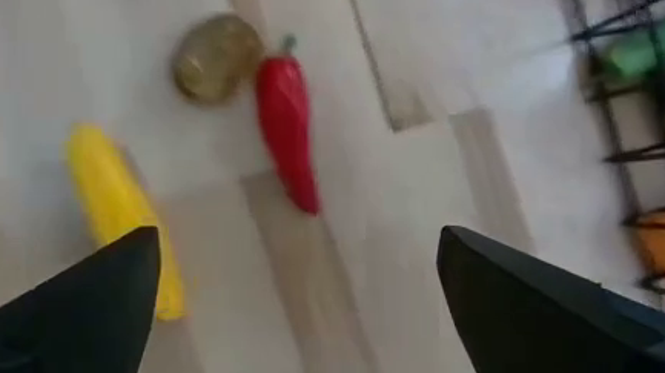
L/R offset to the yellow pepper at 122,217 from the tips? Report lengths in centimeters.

5.2 cm to the left.

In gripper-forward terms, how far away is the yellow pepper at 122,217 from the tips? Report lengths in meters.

0.035 m.

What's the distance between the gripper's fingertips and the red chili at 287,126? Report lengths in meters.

0.060 m.

